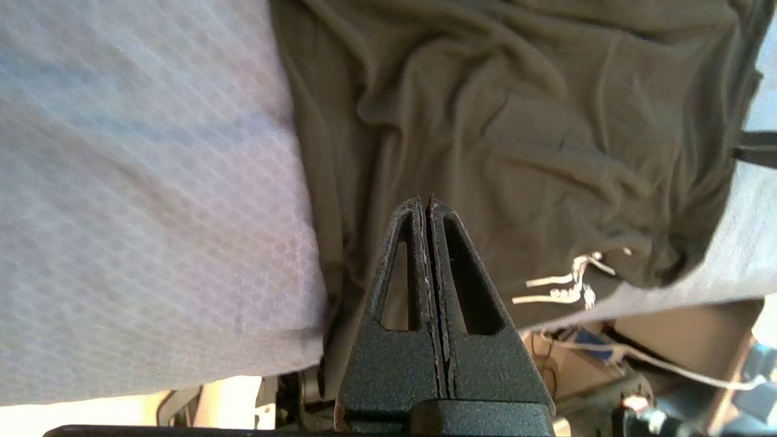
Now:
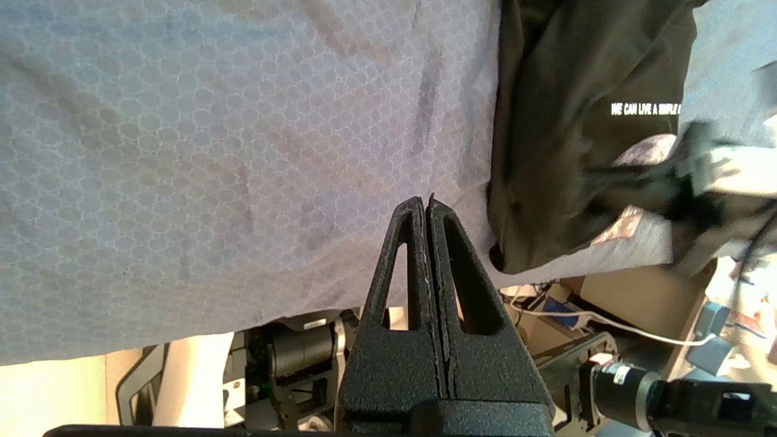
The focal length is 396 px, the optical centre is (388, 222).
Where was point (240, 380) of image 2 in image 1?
[271, 405]
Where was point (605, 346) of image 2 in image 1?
[640, 389]
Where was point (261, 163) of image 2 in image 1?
[307, 233]
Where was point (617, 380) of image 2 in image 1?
[652, 429]
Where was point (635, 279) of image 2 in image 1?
[674, 314]
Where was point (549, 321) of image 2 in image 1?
[582, 355]
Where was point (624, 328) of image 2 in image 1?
[662, 365]
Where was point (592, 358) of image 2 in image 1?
[626, 402]
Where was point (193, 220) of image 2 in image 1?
[246, 284]
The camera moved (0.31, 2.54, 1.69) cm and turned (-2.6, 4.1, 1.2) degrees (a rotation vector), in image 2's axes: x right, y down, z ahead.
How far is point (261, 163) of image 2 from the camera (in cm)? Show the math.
Same point in image 1: (307, 233)
Lens distortion: small
With the camera's turn undone = (307, 233) rotated by (2.6, -4.1, -1.2) degrees = (277, 217)
Shift in y = 217 − 163 = 54 px
Pixels from centre = 217 − 222 = -5 px
Depth = (focal length × move down − pixels from centre × move ahead) / shift = (396 × 2.54 − (-5) × 1.69) / 54 = (1005.84 − (-8.45)) / 54 = 1014.29 / 54 = 18.8 cm
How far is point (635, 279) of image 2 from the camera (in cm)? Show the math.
Same point in image 1: (674, 314)
Lens distortion: small
With the camera's turn undone = (674, 314) rotated by (2.6, -4.1, -1.2) degrees = (632, 286)
Shift in y = 286 − 279 = 7 px, too small to triangulate
Depth by eye ≈ 127.4 cm
